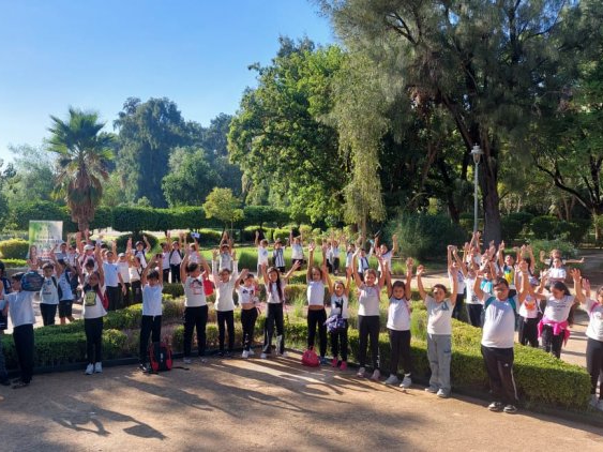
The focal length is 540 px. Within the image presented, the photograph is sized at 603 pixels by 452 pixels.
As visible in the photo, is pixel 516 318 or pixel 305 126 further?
pixel 305 126

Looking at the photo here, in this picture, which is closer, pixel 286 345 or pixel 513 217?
pixel 286 345

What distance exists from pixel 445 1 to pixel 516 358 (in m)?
19.2

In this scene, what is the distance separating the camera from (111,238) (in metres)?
34.8

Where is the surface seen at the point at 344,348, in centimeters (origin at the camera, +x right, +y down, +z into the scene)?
(69, 198, 881)

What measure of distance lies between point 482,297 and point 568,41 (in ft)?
62.8

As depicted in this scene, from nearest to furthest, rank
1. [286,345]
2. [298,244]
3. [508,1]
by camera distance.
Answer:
[286,345] < [298,244] < [508,1]

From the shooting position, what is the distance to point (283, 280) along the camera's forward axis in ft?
31.3

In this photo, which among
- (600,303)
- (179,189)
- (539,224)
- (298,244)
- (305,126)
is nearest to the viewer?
(600,303)

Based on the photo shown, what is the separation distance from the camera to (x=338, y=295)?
869 centimetres

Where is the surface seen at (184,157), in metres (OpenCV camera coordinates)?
(-12.98, -7.56, 59.77)

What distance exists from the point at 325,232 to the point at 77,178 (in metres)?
15.3

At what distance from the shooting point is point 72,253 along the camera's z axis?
13831mm

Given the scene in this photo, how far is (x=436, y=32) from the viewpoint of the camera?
22856 millimetres

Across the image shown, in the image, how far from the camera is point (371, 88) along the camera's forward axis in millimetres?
23769

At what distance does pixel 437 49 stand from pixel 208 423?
20.4m

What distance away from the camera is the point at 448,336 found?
24.6 feet

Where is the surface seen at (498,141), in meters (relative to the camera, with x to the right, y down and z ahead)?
(8.81, -3.77, 24.84)

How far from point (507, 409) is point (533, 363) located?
29.0 inches

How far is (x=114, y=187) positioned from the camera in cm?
5260

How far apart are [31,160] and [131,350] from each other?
192ft

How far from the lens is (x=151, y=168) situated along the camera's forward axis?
76.9m

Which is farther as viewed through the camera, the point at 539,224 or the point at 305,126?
the point at 539,224
